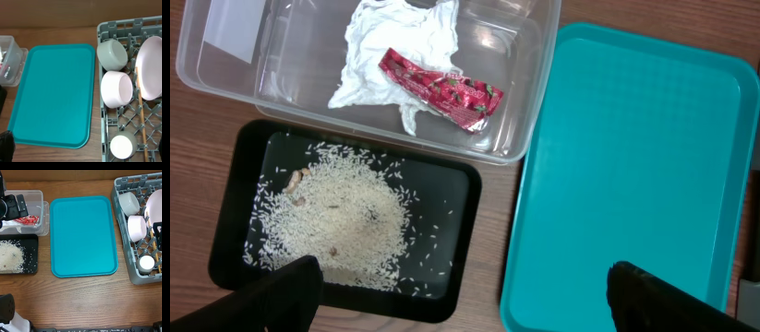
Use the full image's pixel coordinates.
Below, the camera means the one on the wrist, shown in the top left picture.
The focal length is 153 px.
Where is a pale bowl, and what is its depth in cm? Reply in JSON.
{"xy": [116, 89], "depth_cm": 42.1}
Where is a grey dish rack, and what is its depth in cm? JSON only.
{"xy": [102, 141], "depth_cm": 39.9}
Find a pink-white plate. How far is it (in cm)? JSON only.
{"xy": [154, 66], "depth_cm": 45.6}
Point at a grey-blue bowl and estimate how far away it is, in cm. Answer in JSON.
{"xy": [112, 54], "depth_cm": 47.0}
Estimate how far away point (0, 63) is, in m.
0.65
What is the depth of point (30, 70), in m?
0.65
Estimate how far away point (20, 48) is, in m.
0.69
